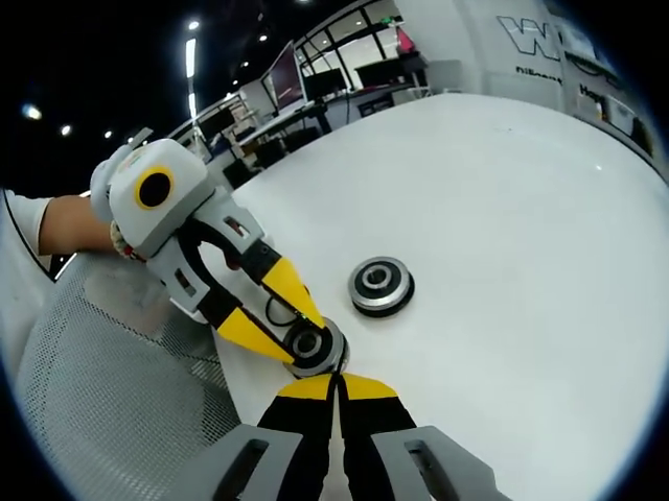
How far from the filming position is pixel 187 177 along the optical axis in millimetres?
112

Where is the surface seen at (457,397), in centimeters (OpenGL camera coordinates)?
(6.5, -7.1, -9.1)

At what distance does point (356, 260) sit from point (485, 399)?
5.68 inches

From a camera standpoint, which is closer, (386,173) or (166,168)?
(166,168)

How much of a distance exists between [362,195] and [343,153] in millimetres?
196

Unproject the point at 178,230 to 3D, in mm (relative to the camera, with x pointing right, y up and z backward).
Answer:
(-118, 27, -132)

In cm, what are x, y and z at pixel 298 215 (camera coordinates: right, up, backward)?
(-5.1, 6.6, -28.1)

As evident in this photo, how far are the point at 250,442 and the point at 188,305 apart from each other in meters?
0.103

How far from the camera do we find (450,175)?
8.96 inches

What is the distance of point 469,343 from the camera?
0.355ft

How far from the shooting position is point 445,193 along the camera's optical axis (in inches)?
8.15

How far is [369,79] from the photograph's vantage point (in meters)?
2.340

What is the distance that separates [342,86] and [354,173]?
2692 mm

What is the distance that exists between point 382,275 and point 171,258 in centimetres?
14.9

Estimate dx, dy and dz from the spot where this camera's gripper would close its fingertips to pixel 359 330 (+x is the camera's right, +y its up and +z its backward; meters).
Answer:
(0.011, 0.018, -0.018)

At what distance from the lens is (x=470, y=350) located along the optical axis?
0.105 metres

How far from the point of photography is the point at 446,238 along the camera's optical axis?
6.61 inches

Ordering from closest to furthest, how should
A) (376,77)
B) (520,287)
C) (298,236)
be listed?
(520,287), (298,236), (376,77)

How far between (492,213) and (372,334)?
0.514 feet

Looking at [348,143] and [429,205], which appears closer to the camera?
[429,205]

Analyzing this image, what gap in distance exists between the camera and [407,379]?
0.361 feet

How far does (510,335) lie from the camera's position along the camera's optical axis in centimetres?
9.9

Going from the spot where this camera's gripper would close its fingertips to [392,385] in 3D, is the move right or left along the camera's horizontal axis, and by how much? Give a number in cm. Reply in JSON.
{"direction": "right", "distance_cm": 2.8}

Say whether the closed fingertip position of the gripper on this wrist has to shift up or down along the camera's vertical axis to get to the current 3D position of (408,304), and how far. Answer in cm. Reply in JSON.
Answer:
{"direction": "up", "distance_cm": 3.6}

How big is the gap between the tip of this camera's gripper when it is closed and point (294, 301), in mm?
50

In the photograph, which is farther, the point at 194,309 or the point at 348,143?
the point at 348,143

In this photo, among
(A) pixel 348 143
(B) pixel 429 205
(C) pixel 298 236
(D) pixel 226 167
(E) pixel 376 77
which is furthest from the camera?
(D) pixel 226 167
